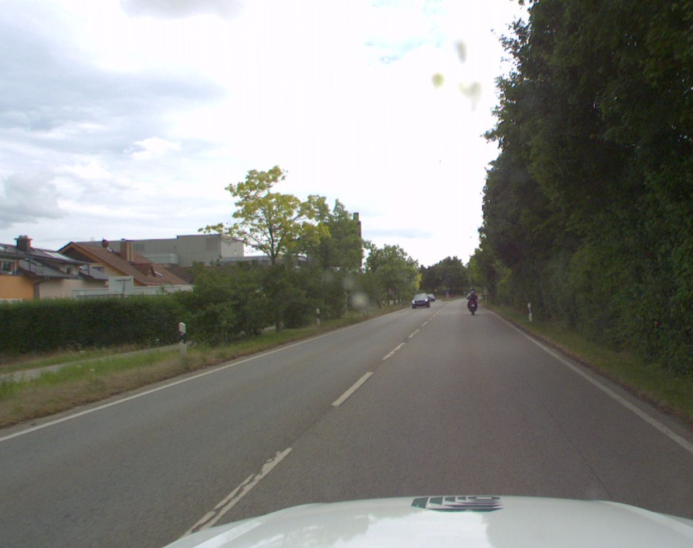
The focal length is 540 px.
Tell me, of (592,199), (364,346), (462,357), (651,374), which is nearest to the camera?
(651,374)

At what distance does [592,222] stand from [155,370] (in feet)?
33.2

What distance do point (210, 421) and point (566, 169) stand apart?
7258 millimetres

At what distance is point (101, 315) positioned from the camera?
2310 cm

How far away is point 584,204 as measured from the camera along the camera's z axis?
11534mm

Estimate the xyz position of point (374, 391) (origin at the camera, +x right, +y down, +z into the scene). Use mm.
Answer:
(505, 1785, 8387)

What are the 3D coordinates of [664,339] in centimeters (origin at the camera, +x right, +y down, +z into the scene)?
(577, 117, 888)

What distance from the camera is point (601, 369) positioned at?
9355mm

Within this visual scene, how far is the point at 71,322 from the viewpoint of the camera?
2329 cm

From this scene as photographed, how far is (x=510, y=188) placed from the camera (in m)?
19.8

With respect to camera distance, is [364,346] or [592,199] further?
[364,346]

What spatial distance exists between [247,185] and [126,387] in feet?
47.0

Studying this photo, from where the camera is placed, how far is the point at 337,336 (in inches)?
818

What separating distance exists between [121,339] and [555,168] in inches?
741

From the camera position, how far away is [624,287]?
1015 centimetres

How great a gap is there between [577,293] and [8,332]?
21.5 m

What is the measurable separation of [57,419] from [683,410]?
819 centimetres

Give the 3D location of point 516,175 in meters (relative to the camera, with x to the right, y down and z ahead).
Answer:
(7.03, -3.95, 21.23)

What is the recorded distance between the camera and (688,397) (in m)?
6.41

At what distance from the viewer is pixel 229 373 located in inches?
480

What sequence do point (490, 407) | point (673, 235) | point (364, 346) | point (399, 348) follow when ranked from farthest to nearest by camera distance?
1. point (364, 346)
2. point (399, 348)
3. point (673, 235)
4. point (490, 407)

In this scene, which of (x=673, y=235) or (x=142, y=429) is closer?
(x=142, y=429)

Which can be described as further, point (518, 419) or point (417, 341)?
point (417, 341)
